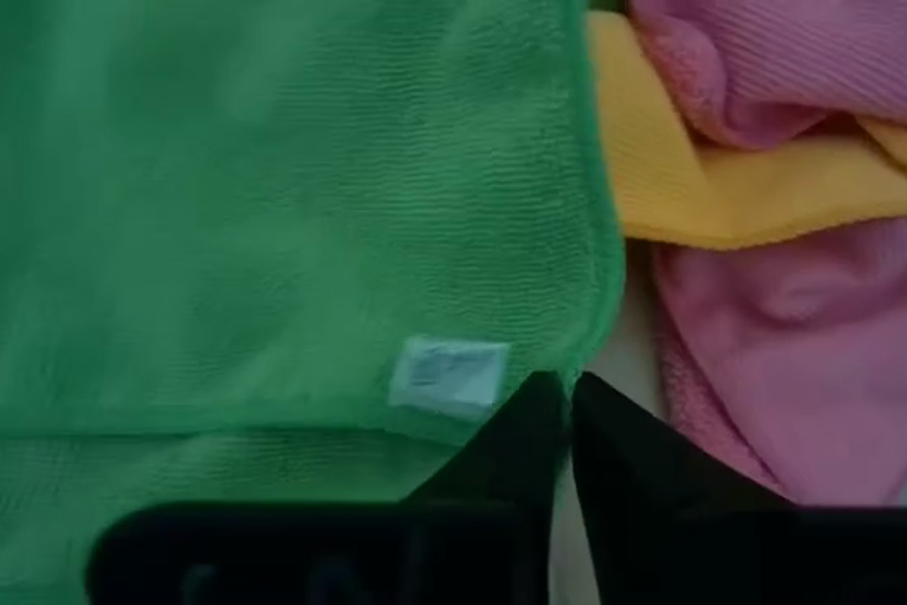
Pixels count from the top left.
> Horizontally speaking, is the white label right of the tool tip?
No.
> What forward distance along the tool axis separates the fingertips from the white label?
0.010m.
